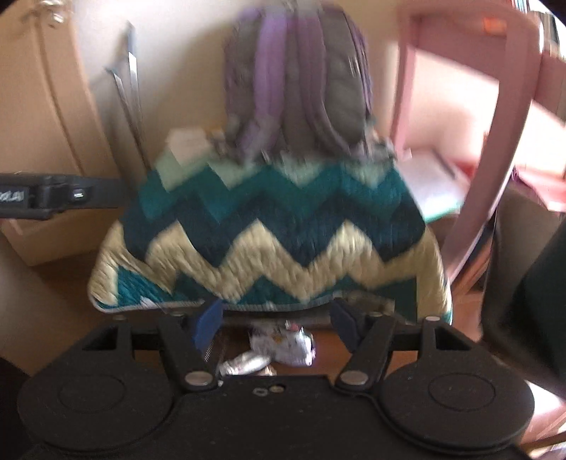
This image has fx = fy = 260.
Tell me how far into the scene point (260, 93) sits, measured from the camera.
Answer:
19.7 inches
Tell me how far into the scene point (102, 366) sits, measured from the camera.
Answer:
2.1 inches
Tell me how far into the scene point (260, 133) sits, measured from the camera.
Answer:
21.1 inches
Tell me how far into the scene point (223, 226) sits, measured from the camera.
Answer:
17.1 inches
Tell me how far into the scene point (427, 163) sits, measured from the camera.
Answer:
27.6 inches
